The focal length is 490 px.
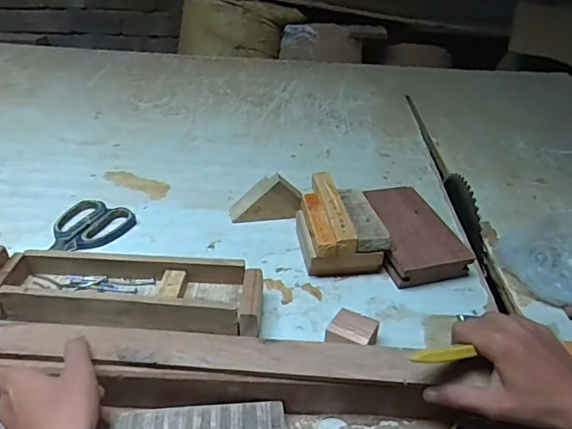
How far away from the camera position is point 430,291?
0.566m

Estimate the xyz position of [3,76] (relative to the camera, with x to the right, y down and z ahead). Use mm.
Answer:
(-607, -298, 1062)

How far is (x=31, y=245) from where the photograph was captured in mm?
599

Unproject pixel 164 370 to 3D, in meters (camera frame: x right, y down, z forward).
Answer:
(-0.100, 0.127, 0.405)

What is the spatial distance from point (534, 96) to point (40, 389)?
114.6 centimetres

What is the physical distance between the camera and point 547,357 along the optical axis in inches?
14.67

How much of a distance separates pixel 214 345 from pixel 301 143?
0.517 m

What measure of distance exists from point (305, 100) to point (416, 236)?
538 millimetres

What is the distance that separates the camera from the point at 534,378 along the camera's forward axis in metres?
0.363

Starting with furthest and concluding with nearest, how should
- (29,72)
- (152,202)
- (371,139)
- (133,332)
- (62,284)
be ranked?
(29,72) > (371,139) > (152,202) > (62,284) > (133,332)

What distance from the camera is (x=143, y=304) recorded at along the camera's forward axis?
0.478 meters

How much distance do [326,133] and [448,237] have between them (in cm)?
38.0

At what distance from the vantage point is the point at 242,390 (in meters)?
0.418

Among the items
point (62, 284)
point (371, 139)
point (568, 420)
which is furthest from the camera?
point (371, 139)

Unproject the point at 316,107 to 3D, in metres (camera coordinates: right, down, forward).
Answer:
(0.063, -0.220, 1.015)

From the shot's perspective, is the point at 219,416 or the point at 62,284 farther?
the point at 62,284

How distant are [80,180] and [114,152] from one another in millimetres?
91

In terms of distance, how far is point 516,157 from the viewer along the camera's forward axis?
86.0cm

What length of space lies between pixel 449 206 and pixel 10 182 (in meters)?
0.638

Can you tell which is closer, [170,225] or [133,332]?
[133,332]

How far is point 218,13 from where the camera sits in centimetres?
164.3

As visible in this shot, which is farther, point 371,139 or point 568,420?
point 371,139

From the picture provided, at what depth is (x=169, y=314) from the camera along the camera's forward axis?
479mm
